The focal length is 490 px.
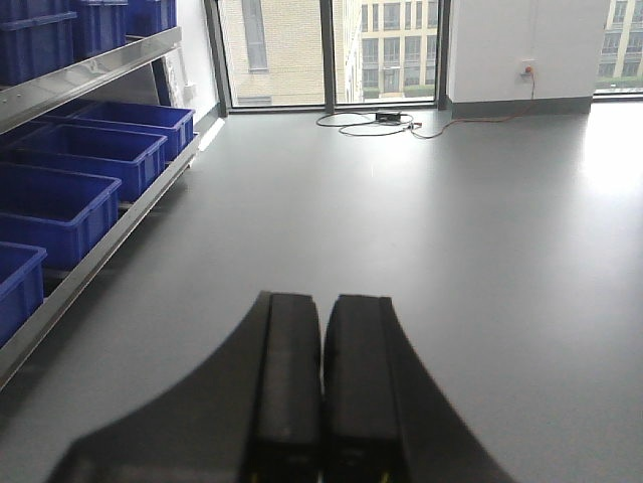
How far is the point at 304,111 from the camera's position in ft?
12.597

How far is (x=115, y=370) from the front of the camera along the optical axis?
1413 mm

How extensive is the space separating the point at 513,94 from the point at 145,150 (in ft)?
7.971

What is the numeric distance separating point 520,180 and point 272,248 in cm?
126.1

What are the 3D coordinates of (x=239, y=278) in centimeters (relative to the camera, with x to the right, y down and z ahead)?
(-25.9, 21.4, 179.7)

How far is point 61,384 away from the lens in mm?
1375

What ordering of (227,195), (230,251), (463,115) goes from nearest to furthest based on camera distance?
1. (230,251)
2. (227,195)
3. (463,115)

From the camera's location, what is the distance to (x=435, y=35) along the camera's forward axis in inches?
136.87

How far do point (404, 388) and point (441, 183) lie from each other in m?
2.421

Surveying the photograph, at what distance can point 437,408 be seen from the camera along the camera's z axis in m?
0.093

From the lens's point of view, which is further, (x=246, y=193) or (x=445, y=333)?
(x=246, y=193)

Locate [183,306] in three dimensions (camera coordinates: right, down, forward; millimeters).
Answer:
(-429, 293, 1670)

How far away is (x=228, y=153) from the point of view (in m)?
3.104

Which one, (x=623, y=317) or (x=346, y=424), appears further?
(x=623, y=317)

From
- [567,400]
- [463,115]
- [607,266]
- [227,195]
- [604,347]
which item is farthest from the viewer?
[463,115]

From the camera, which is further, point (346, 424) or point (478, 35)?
point (478, 35)

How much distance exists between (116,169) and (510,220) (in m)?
1.563

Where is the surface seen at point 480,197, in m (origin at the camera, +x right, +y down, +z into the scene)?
(0.763, -0.096, 2.250)

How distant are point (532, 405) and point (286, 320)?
1279 millimetres

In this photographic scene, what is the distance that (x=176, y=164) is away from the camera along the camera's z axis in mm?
2341

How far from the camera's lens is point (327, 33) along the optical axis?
3.548 metres

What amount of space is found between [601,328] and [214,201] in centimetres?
169.4

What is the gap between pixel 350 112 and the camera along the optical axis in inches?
146.66
